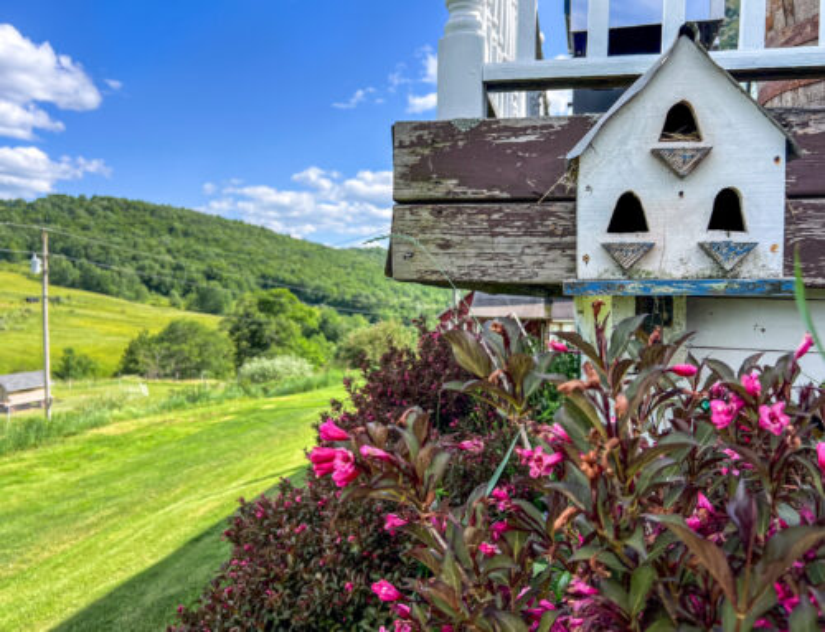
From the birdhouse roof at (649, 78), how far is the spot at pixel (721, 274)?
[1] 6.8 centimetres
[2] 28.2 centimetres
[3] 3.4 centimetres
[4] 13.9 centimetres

[2]

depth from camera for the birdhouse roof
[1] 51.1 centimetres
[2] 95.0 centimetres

[2]

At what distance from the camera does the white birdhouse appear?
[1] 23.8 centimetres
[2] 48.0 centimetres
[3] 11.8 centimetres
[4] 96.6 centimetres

[4]

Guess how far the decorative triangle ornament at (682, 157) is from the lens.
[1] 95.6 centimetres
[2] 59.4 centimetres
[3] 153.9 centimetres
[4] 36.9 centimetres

[1]

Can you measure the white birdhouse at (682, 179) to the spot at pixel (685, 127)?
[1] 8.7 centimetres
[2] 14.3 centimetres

[1]

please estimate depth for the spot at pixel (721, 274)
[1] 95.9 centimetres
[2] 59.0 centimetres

[1]

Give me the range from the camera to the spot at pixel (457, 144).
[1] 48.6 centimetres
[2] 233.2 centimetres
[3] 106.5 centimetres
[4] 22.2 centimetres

[3]

